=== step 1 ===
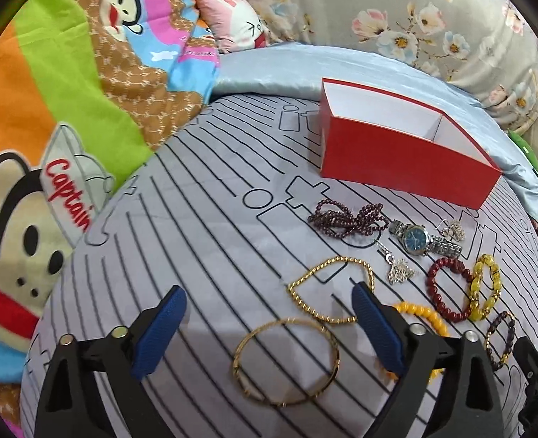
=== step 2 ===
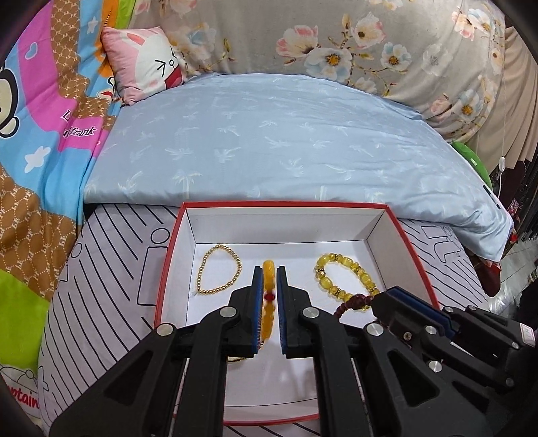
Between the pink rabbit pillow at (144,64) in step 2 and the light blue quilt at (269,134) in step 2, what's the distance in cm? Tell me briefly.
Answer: Just about 58.1 cm.
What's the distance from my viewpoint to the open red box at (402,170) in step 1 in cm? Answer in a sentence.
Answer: It's about 18.1 cm away.
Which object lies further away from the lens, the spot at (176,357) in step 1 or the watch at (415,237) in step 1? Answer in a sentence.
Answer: That's the watch at (415,237) in step 1.
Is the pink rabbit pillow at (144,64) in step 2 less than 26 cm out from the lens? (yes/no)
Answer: no
